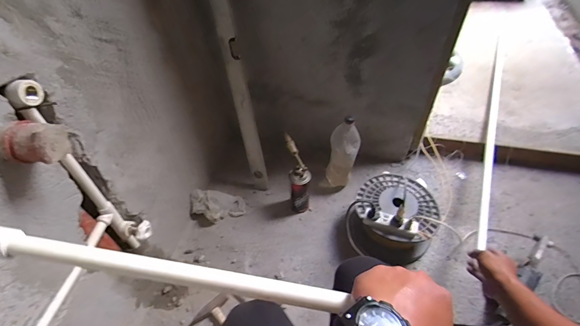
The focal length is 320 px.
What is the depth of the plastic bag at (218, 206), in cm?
106.7
